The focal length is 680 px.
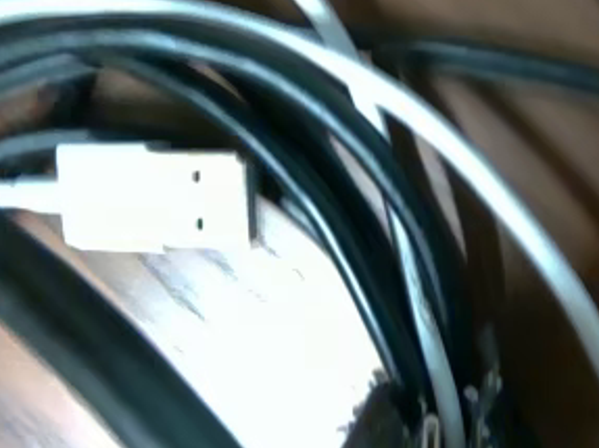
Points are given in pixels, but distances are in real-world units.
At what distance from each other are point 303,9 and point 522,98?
3.2 cm

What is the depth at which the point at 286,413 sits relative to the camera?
0.106m

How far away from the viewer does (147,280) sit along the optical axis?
0.111m

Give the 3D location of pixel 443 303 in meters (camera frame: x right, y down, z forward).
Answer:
(0.020, 0.011, 0.090)

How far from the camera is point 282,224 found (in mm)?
102

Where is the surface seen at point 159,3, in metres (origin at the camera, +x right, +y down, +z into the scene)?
(-0.019, -0.031, 0.099)

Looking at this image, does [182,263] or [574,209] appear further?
[182,263]

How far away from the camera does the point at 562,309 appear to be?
8.9 cm

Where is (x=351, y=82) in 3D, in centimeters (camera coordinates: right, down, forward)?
(0.7, -1.9, 8.9)

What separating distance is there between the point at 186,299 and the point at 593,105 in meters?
0.067

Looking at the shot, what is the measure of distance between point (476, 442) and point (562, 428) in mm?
13

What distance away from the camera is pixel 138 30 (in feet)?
0.329

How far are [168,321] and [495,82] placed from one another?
0.062 m

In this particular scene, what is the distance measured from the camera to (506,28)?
0.287 feet

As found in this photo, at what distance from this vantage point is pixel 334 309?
0.331ft

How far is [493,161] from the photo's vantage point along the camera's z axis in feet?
0.297

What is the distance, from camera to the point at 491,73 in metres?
0.088

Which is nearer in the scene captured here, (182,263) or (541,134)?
(541,134)

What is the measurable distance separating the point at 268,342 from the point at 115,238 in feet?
0.088
